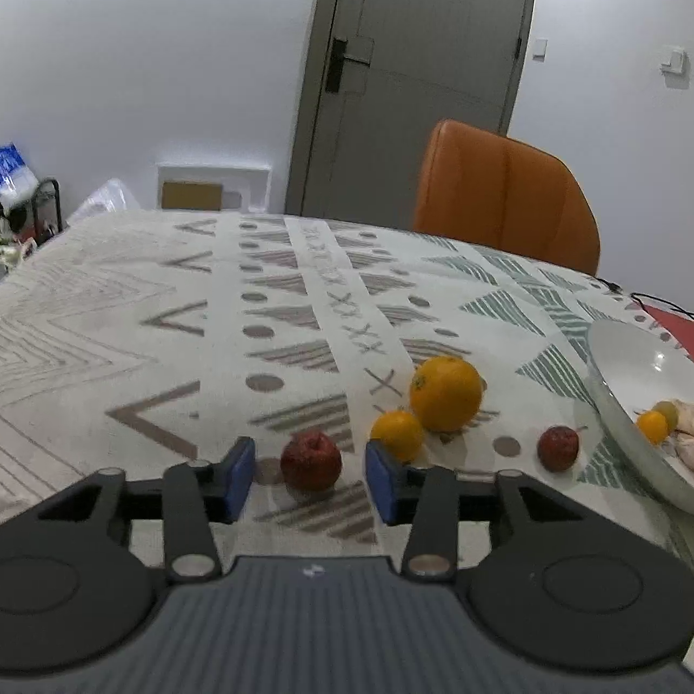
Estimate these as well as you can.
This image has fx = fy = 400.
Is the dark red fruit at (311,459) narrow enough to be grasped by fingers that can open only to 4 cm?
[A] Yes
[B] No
[A]
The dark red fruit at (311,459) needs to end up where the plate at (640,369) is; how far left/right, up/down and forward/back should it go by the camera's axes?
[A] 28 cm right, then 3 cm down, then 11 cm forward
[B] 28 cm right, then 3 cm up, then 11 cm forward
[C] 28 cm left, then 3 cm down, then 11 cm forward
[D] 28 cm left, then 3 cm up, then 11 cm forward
[B]
